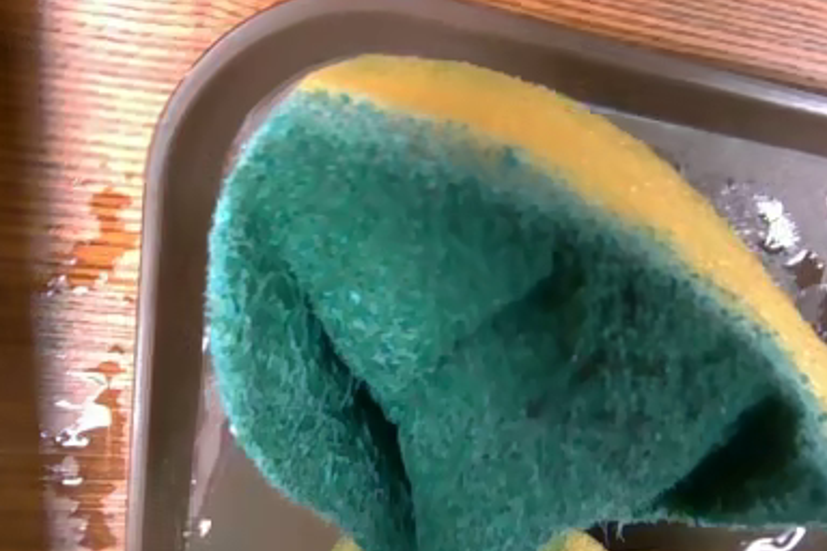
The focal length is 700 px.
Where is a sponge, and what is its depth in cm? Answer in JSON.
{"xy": [522, 360], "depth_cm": 6.2}
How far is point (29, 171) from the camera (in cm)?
15.2
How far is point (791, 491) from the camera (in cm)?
6.5
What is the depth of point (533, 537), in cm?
6.8
